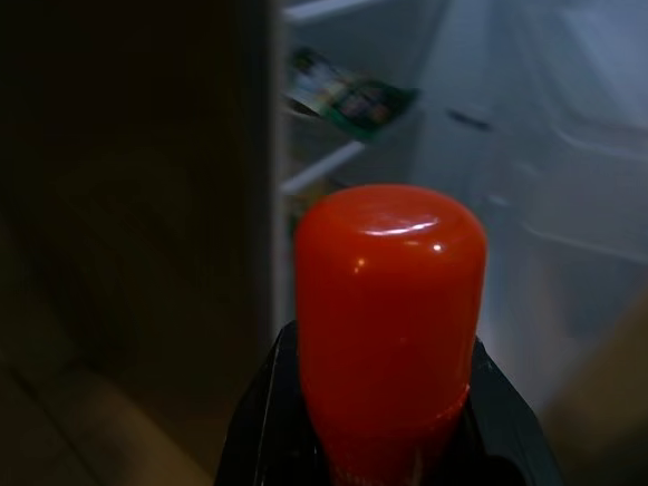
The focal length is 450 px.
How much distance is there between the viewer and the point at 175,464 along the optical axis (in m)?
0.826

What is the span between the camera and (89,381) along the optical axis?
92.7 centimetres

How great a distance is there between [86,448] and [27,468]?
100 millimetres

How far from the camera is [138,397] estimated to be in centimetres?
84.3

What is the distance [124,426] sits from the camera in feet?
2.848

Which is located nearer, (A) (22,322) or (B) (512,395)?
(B) (512,395)

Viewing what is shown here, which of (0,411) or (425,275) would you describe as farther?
(0,411)

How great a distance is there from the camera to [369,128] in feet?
2.067

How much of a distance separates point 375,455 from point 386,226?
33 millimetres

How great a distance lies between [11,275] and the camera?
2.567 ft

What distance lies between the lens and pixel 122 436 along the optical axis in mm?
856

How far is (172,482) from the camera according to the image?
0.808m

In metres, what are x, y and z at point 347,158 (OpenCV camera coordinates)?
(0.031, -0.111, 0.594)

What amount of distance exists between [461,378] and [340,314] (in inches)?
0.80

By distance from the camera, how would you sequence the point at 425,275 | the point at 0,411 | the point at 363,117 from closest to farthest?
1. the point at 425,275
2. the point at 363,117
3. the point at 0,411

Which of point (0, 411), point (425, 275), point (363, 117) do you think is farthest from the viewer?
point (0, 411)

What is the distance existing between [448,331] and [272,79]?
19.7 cm

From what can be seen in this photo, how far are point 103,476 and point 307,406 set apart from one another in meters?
0.933

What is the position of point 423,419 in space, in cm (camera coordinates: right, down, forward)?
(1.4, 2.5, 6.2)

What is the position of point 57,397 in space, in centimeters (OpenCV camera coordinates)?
(-53.2, 30.8, 90.0)

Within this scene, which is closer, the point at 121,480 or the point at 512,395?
the point at 512,395

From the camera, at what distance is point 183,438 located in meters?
0.797

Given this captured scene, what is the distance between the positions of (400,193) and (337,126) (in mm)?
575
